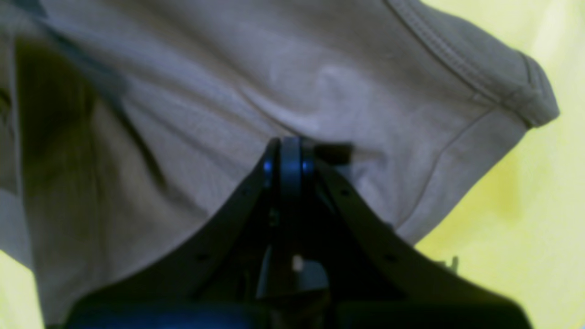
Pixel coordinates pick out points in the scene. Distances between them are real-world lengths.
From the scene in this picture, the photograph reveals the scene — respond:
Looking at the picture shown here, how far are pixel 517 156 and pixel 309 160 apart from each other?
4.84 inches

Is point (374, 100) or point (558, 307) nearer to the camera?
point (374, 100)

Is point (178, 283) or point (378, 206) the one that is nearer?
point (178, 283)

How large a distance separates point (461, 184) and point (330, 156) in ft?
0.217

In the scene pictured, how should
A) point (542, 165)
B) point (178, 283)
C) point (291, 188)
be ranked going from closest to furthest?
1. point (178, 283)
2. point (291, 188)
3. point (542, 165)

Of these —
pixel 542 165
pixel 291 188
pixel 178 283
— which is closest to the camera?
pixel 178 283

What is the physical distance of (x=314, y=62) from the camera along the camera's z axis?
0.382 feet

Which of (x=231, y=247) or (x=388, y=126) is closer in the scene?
(x=231, y=247)

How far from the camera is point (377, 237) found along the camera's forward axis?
0.064 meters

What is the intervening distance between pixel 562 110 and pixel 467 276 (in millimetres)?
108

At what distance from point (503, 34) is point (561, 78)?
0.045 meters

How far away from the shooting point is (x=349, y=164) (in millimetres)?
125

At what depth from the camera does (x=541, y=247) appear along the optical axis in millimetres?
157

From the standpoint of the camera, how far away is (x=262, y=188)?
86 millimetres

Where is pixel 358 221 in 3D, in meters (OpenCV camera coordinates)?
(0.018, 0.016, 0.070)

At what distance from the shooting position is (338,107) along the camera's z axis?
12.1cm

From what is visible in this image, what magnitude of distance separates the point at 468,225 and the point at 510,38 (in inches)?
3.90

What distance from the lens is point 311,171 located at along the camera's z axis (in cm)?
9.7

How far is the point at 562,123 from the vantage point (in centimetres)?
13.5

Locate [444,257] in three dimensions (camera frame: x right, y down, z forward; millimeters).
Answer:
(90, 55, 148)

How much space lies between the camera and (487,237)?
14.9 cm

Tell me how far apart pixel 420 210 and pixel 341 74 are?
0.077 metres

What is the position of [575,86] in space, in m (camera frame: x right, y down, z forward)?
(0.150, -0.042, 0.130)
